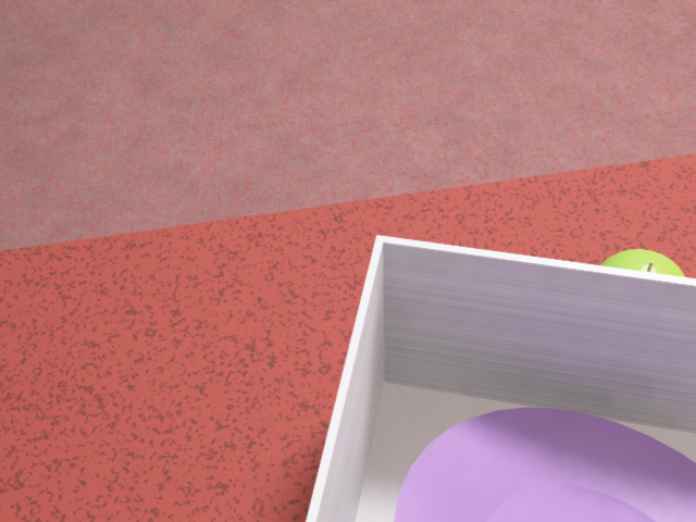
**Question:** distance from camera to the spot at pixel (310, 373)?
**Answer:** about 0.662 m

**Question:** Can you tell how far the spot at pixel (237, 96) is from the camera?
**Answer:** about 1.763 m

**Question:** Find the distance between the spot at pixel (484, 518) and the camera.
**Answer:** about 0.513 m

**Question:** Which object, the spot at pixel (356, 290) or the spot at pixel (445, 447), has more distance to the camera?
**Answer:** the spot at pixel (356, 290)

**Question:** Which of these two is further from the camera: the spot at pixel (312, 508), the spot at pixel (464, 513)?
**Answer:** the spot at pixel (464, 513)

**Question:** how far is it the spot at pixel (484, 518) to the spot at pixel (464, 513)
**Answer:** about 0.014 m

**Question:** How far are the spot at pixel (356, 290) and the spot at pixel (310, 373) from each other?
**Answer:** about 0.085 m

